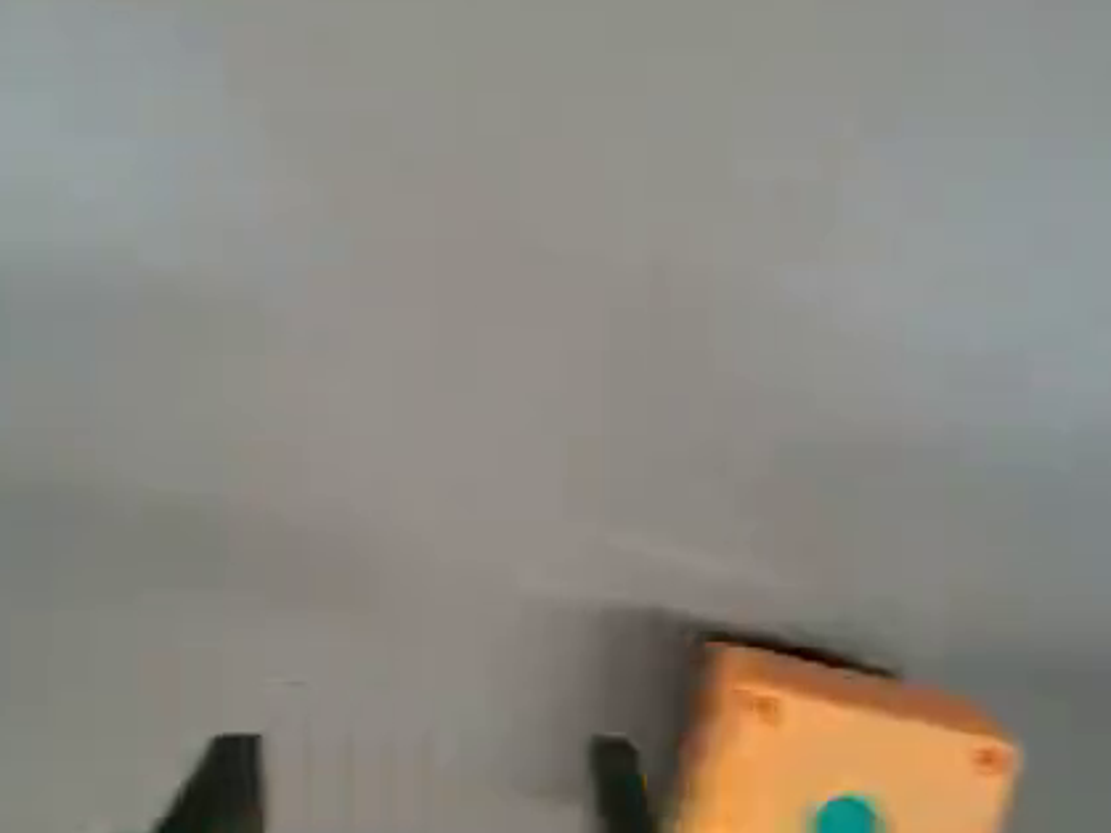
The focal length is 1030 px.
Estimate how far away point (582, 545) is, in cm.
36.3
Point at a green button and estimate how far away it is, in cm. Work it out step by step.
Pixel: (844, 826)
Opposite edges: (812, 830), (881, 830)
Size in pixels = 881 − 812 = 69 px
True size ≈ 2.1 cm
Distance = focal length × true size / size in pixels = 1030 × 2.1 / 69 = 31.3 cm
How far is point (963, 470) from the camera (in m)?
0.35
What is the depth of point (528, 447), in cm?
36.0
